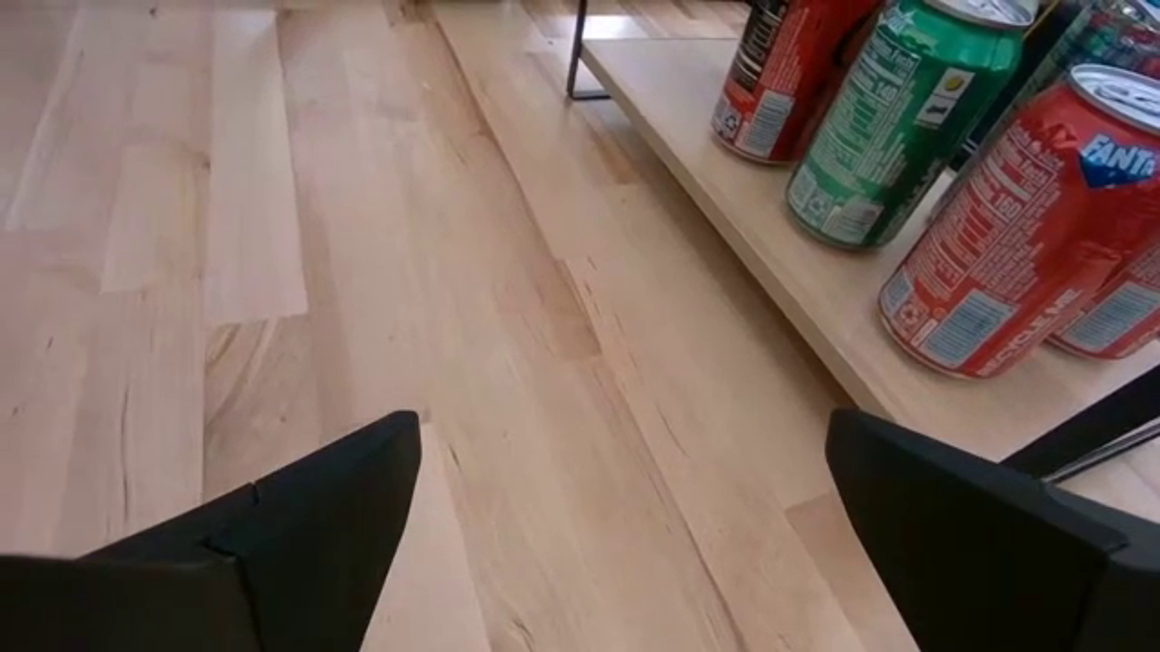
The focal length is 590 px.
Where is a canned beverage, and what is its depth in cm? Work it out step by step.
Location: (1048, 216)
Edges: (980, 164), (1101, 284)
Size in the image = √((1101 - 980)² + (284 - 164)²) = 170 px
Real size ≈ 6.3 cm
Distance from the camera = focal length × real size / size in the image = 590 × 6.3 / 170 = 21.9 cm
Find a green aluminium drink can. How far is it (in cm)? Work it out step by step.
Location: (936, 62)
Edges: (851, 70), (958, 145)
Size in the image = √((958 - 851)² + (145 - 70)²) = 131 px
Real size ≈ 5.9 cm
Distance from the camera = focal length × real size / size in the image = 590 × 5.9 / 131 = 26.6 cm
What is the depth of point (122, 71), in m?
0.407
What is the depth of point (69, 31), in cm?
42.9
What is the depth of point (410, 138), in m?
0.409
